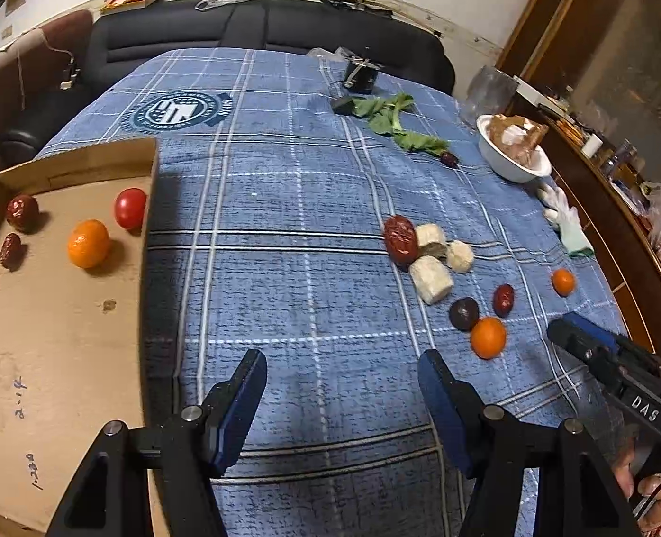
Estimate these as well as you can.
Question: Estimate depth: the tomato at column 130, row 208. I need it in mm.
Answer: Maybe 172 mm.

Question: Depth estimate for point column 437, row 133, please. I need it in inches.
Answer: Estimated at 16.6 in.

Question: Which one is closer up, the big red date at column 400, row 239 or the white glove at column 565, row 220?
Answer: The big red date is nearer.

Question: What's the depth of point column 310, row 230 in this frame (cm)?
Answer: 23.2 cm, roughly.

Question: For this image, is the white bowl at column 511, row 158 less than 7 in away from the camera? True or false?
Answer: false

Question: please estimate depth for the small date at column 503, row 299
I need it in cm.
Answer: I'd estimate 22.0 cm.

